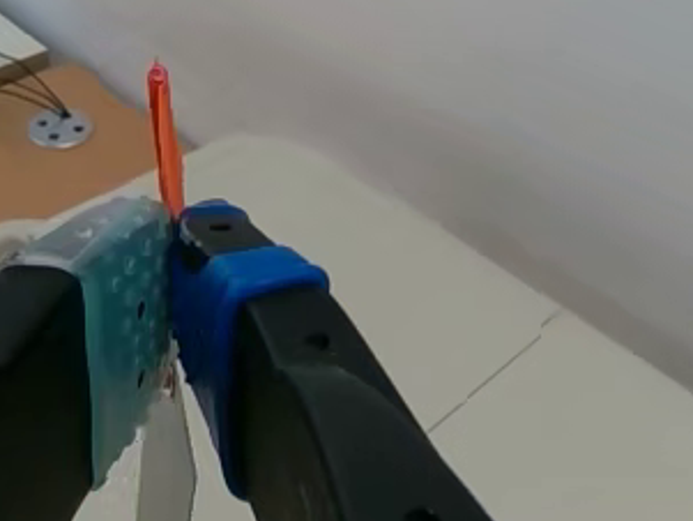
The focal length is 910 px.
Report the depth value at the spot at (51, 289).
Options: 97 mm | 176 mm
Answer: 97 mm
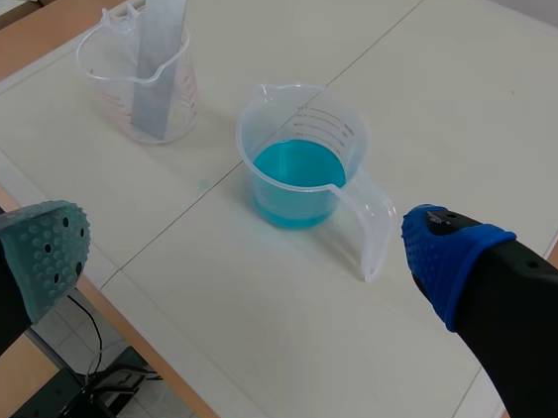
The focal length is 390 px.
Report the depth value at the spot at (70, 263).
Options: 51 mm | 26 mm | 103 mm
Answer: 103 mm
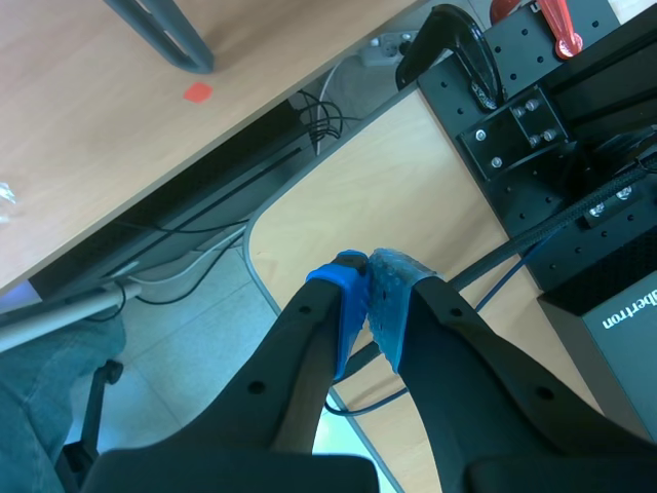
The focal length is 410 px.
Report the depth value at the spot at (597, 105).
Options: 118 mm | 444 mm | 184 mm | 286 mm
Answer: 286 mm
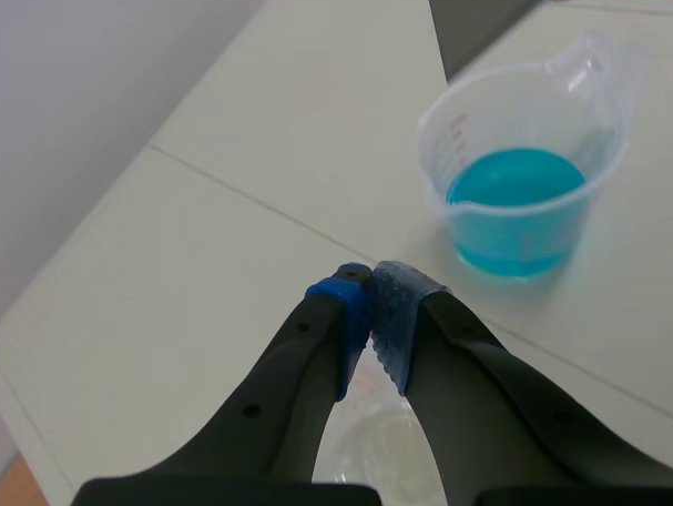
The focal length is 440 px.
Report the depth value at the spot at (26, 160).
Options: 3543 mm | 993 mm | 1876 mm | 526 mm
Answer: 526 mm
